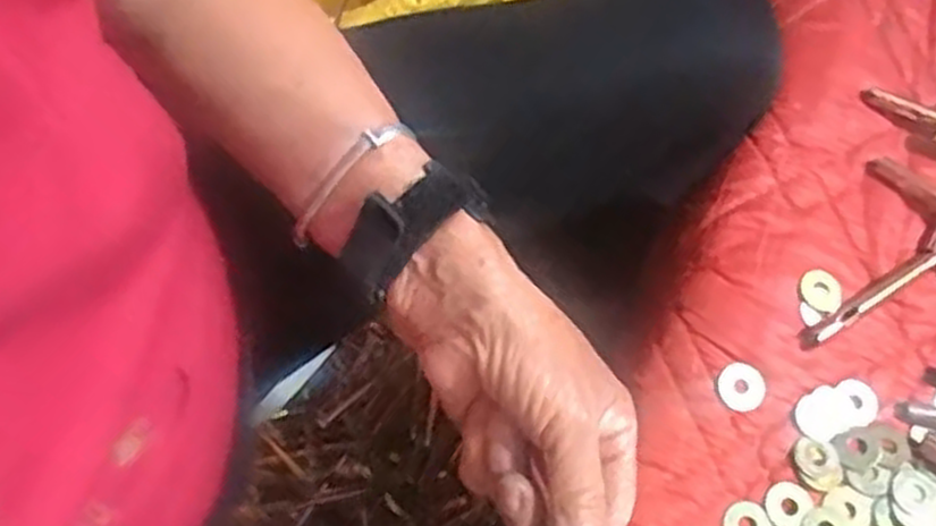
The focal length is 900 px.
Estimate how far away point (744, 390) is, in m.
0.441
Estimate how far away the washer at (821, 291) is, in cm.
46.2
